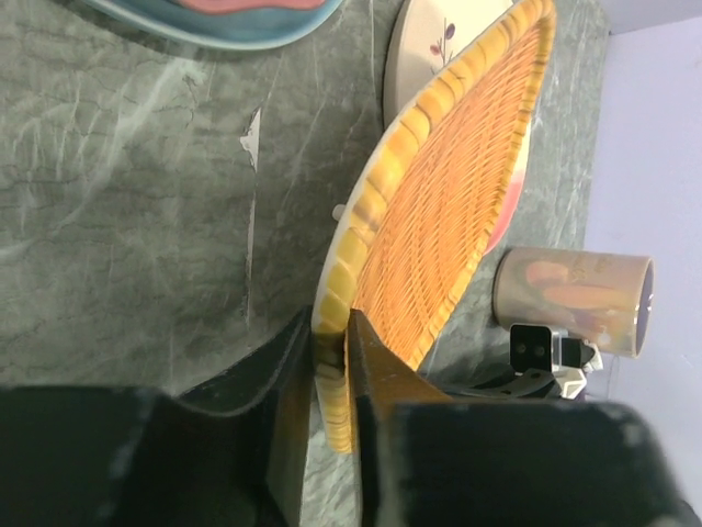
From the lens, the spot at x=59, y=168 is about 13.6 cm away.
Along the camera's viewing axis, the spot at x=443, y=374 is 34.9 cm out.
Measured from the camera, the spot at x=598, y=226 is 66.1 cm away.
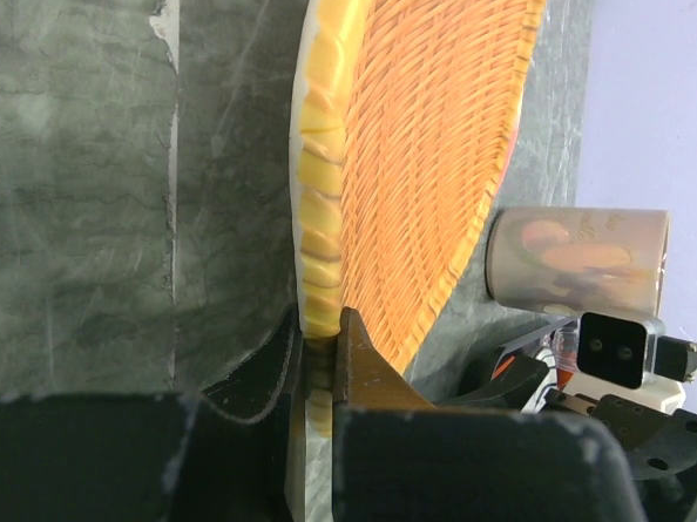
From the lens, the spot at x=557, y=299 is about 33.5 cm away.
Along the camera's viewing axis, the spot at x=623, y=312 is 29.4 cm out.
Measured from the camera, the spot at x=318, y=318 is 11.5 cm away.
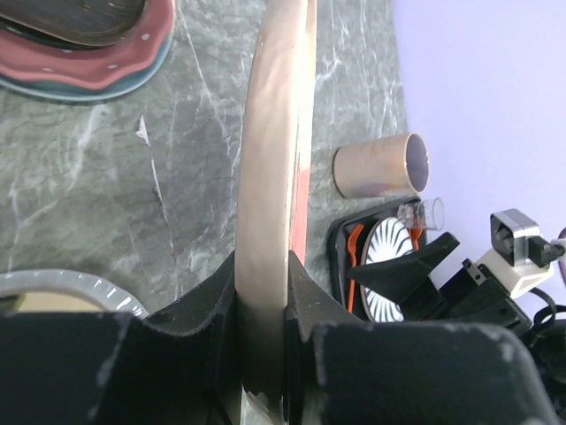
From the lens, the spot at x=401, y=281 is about 38.1 cm away.
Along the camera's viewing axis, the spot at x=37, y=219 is 25.0 cm out.
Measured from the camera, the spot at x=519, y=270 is 30.5 cm away.
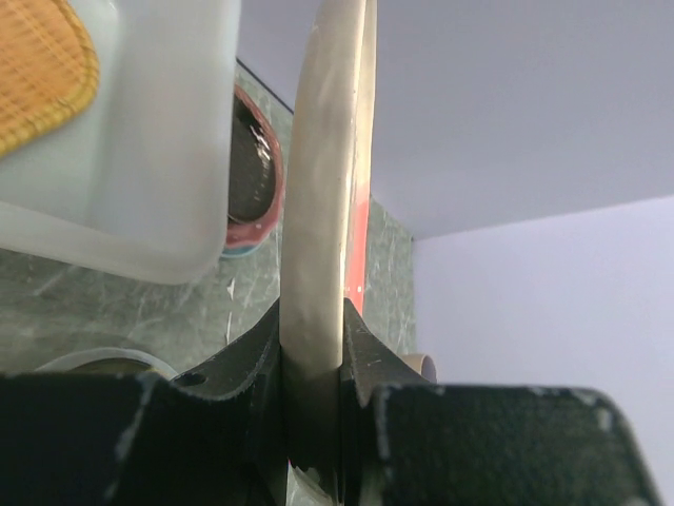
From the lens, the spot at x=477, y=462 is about 3.0 cm away.
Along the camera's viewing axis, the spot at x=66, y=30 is 31.2 cm out.
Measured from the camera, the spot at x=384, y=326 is 81.4 cm away.
